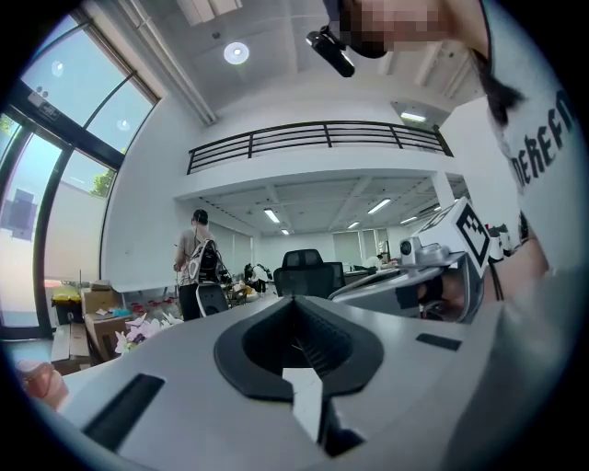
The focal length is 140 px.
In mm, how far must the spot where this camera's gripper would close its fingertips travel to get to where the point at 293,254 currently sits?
1107

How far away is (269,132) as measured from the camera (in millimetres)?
2426

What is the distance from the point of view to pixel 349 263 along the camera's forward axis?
4622 millimetres

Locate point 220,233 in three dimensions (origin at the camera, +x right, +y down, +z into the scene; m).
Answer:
(-2.131, 0.040, 3.826)

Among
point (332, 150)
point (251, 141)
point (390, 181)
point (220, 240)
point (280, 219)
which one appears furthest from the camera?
point (280, 219)

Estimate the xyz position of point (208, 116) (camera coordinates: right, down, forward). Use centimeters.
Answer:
(-218.9, -301.2, 264.5)

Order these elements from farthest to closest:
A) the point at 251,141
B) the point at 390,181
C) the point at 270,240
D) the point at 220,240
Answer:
the point at 270,240
the point at 220,240
the point at 390,181
the point at 251,141

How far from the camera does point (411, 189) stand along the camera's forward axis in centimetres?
302.0

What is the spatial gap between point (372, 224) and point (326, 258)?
2130 mm

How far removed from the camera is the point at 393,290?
88 mm

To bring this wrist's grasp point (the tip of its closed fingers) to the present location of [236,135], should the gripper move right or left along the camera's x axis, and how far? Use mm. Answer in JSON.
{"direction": "left", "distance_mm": 1183}

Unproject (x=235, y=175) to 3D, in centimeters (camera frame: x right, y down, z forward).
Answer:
(-96.0, -94.8, 212.9)

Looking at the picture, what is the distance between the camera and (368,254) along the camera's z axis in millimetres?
4597

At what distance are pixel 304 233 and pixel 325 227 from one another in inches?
30.91

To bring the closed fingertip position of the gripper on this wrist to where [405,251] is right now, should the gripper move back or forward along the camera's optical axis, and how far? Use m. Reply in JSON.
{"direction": "forward", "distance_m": 0.032}

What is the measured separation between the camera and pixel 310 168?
6.580ft

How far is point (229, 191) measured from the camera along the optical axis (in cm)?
279.7

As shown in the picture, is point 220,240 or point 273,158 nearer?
point 273,158

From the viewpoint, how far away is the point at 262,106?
2.689 meters

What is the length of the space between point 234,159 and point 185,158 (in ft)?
4.108

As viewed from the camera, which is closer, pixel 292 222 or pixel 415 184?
pixel 415 184

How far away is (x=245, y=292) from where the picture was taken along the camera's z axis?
332.4 centimetres

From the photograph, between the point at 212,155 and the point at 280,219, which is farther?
the point at 280,219

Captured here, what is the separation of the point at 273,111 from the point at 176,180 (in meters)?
2.624

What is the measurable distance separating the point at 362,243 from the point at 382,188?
2249mm

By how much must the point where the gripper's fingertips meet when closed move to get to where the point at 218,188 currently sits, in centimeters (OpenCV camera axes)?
(-129.9, -81.8, 208.6)

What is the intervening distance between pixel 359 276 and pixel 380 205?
198.7 cm
